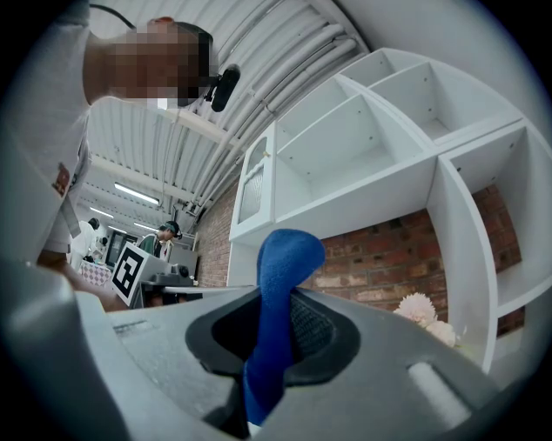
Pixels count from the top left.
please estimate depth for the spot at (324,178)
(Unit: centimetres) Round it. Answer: 60 centimetres
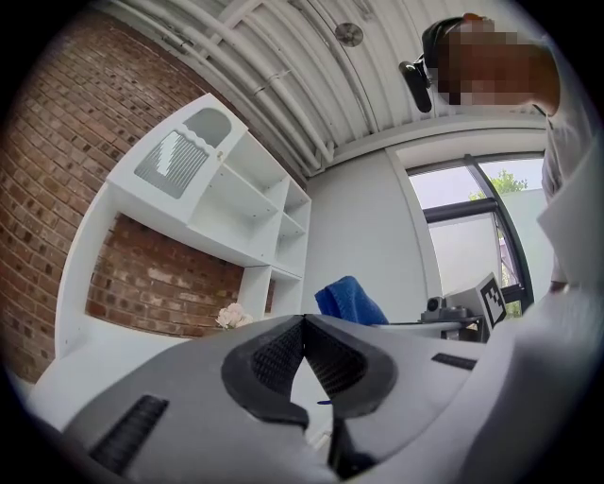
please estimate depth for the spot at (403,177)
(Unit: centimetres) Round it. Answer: 115 centimetres
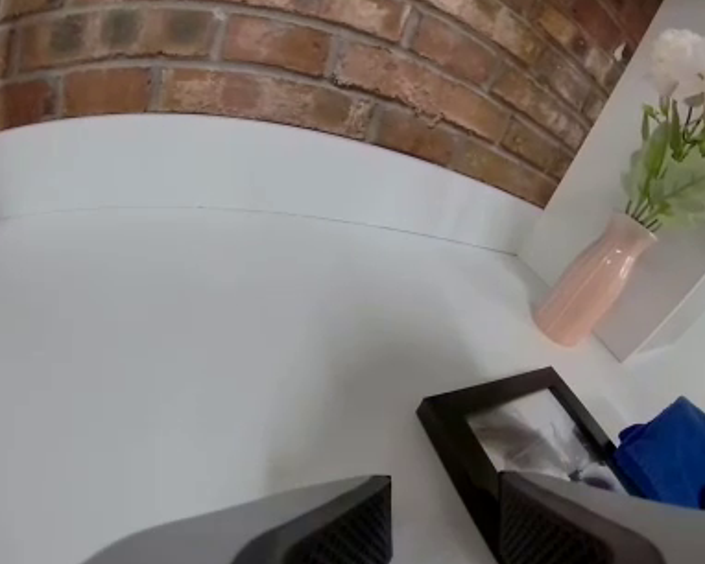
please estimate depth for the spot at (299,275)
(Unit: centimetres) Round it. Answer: 20 centimetres
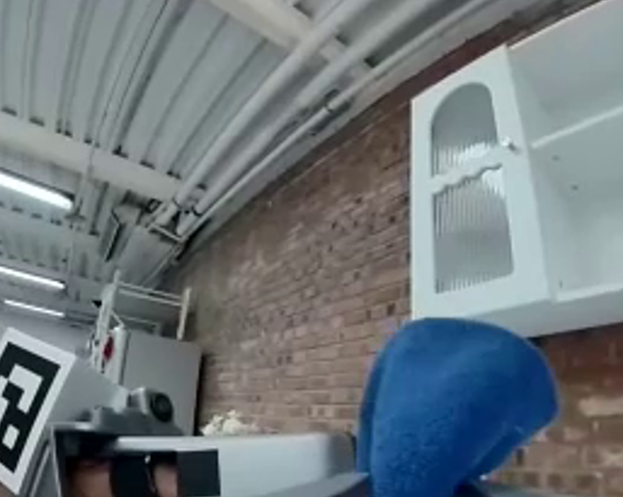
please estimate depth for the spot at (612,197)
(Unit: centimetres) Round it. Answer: 66 centimetres
